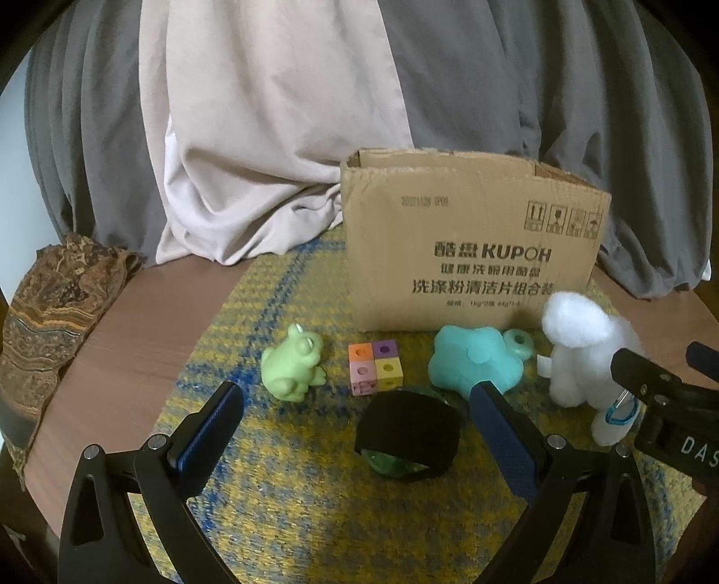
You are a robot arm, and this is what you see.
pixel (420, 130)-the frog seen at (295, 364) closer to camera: The frog seen at (295, 364).
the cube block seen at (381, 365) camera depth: 0.21m.
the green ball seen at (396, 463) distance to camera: 0.13m.
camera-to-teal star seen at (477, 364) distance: 0.20m.
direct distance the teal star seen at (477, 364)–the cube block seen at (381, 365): 0.07m.
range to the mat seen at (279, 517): 0.13m.
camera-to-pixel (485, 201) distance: 0.17m.
